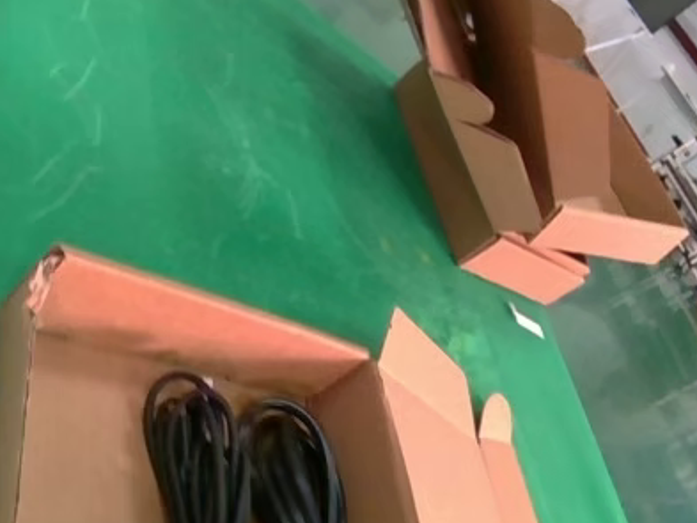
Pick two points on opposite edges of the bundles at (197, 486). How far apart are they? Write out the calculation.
Actual size ≈ 3.8 cm
Edge pixels: (160, 494), (249, 476)
Size in pixels = √((249 - 160)² + (494 - 476)²) = 91 px
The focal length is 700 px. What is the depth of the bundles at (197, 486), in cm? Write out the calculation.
Depth = focal length × actual size / size in pixels = 700 × 3.8 / 91 = 29.2 cm
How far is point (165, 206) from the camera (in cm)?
39.2
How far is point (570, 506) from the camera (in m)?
0.570
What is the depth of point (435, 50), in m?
0.463
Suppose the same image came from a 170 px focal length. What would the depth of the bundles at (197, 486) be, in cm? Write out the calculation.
Depth = focal length × actual size / size in pixels = 170 × 3.8 / 91 = 7.1 cm
